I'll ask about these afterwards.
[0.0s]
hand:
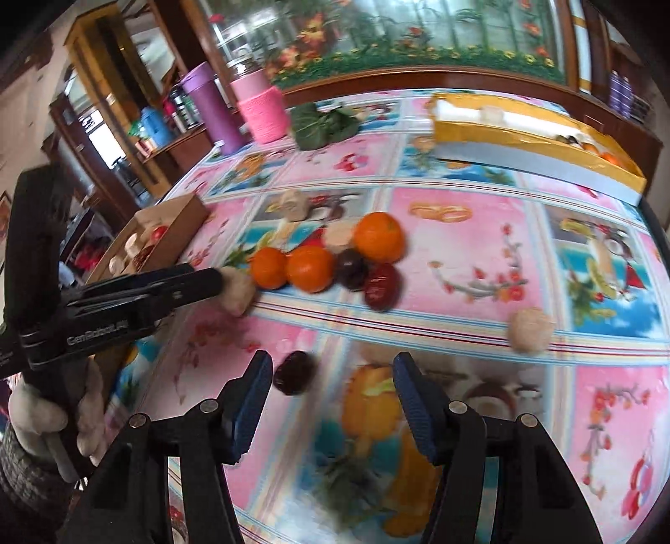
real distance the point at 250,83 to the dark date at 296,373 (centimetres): 45.7
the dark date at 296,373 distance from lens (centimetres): 13.4
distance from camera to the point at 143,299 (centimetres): 9.9
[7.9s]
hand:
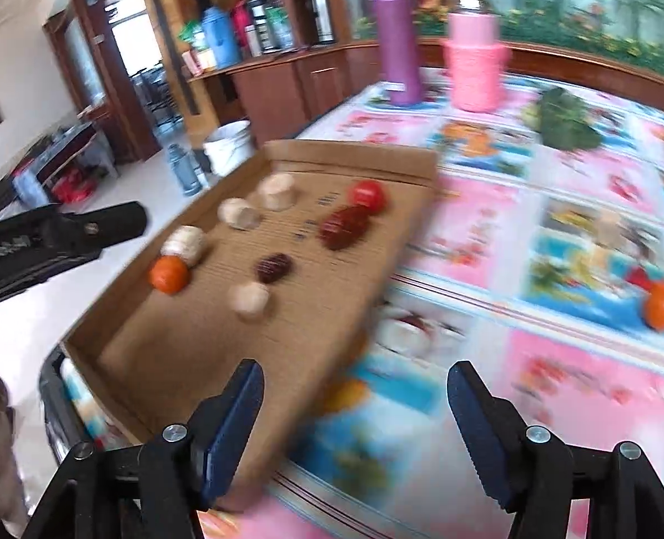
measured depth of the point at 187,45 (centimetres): 156.0
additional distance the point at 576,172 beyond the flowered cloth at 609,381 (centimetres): 13.6
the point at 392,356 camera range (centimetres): 19.0
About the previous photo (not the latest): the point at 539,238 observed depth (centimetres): 15.0
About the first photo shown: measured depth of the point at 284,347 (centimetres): 16.2
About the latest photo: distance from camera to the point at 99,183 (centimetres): 321.5
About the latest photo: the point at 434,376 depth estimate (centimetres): 17.4
